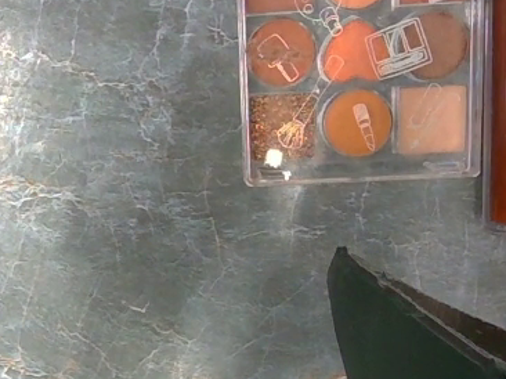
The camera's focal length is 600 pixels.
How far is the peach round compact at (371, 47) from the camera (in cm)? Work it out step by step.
True size ≈ 6.7 cm
Edge pixels: (240, 52), (485, 43)
Size in the image = √((485 − 240)² + (52 − 43)²) = 245 px
Depth = focal length × true size / size in the image = 600 × 6.7 / 245 = 16.4 cm
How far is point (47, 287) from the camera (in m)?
0.190
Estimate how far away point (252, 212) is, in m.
0.181
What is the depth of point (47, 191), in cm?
18.5
